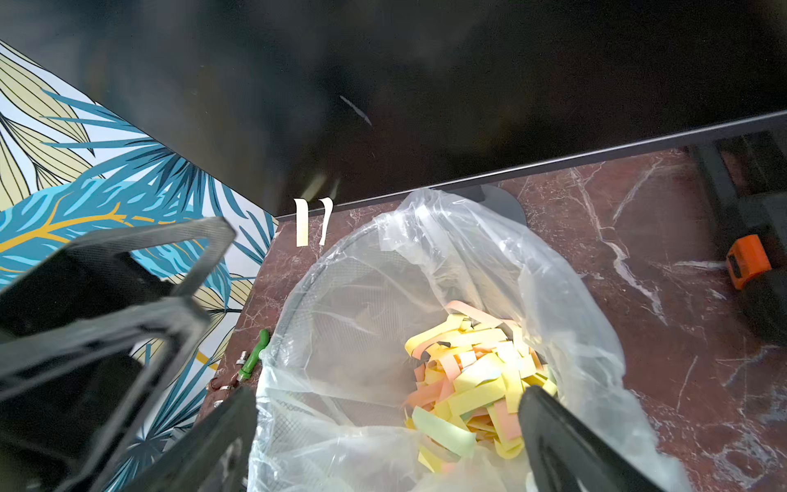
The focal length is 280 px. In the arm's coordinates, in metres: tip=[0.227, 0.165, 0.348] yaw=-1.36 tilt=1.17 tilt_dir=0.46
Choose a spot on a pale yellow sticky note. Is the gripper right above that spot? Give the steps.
Pale yellow sticky note: pixel (463, 402)
Going straight down, the gripper lands at: (512, 441)
Offset right in the image ≈ -0.050 m
Offset up in the image ≈ 0.037 m
Image right, in the arm's axes = (cos(yaw), sin(yaw)) = (cos(-1.36), sin(-1.36)) = (0.209, -0.978)
Image up, in the arm's axes = (-sin(yaw), cos(yaw)) = (0.978, 0.209)
Move = offset right × image right + offset up × image up = -0.050 × (0.209, -0.978) + 0.037 × (0.978, 0.209) = (0.026, 0.057) m
Goal = tip + move = (0.227, 0.165) + (0.026, 0.057) = (0.253, 0.222) m
Length of the move = √(0.026² + 0.057²) = 0.063 m
Lined up (within 0.02 m)? 0.063 ≥ 0.02, so no
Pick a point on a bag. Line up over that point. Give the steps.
Bag: pixel (438, 251)
Going straight down, the gripper lands at: (512, 441)
Offset right in the image ≈ -0.004 m
Offset up in the image ≈ 0.115 m
Image right, in the arm's axes = (cos(yaw), sin(yaw)) = (cos(-1.36), sin(-1.36)) = (0.209, -0.978)
Image up, in the arm's axes = (-sin(yaw), cos(yaw)) = (0.978, 0.209)
Move = offset right × image right + offset up × image up = -0.004 × (0.209, -0.978) + 0.115 × (0.978, 0.209) = (0.112, 0.028) m
Goal = tip + move = (0.227, 0.165) + (0.112, 0.028) = (0.339, 0.193) m
Length of the move = √(0.112² + 0.028²) = 0.115 m
Lined up already (within 0.02 m)? 0.115 ≥ 0.02, so no
